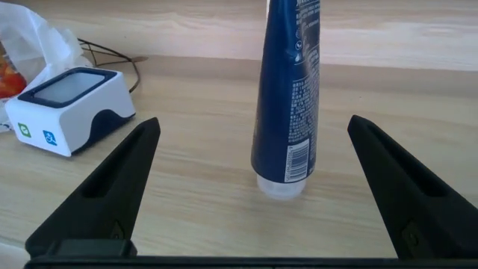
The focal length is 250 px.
<question>Quick check: width of the scanner, in centimetres? Reply in plain English.</question>
<answer>14.3 cm, roughly.</answer>
<question>How long would a straight line from the blue tube to the scanner be, in centimetres? Reply in plain English.</question>
<answer>24.7 cm</answer>
